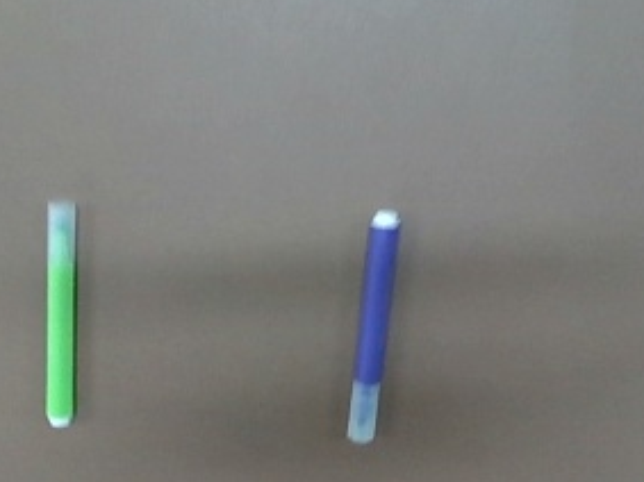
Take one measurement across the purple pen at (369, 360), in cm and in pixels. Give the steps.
True size ~ 13.6 cm
Edges: (360, 442), (386, 210)
Size in the image = sqrt((386 - 360)**2 + (442 - 210)**2) = 233 px
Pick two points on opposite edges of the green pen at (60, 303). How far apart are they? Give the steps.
True size ~ 13.2 cm
Edges: (60, 201), (60, 426)
Size in the image = 426 - 201 = 225 px
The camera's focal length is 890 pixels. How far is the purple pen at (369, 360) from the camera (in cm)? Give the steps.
Depth = focal length * true size / size in the image = 890 * 13.6 / 233 = 51.9 cm
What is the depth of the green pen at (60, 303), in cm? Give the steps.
Depth = focal length * true size / size in the image = 890 * 13.2 / 225 = 52.2 cm
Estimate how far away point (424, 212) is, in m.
0.47
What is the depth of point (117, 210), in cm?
48.7
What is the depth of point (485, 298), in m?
0.48
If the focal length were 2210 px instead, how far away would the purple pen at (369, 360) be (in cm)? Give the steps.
Depth = focal length * true size / size in the image = 2210 * 13.6 / 233 = 129.0 cm
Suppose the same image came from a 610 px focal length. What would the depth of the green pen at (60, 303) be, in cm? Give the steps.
Depth = focal length * true size / size in the image = 610 * 13.2 / 225 = 35.8 cm
